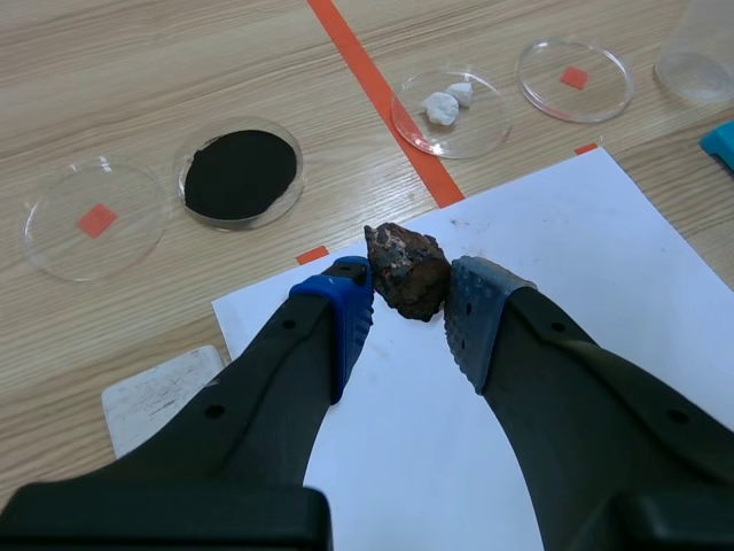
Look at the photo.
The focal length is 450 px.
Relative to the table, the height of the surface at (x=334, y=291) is 14 cm.
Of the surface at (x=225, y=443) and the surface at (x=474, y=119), the surface at (x=474, y=119) is lower.
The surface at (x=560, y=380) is 16 cm above the table.
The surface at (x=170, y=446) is 18 cm above the table.
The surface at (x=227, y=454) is 18 cm above the table.
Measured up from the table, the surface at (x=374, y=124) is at 0 cm.
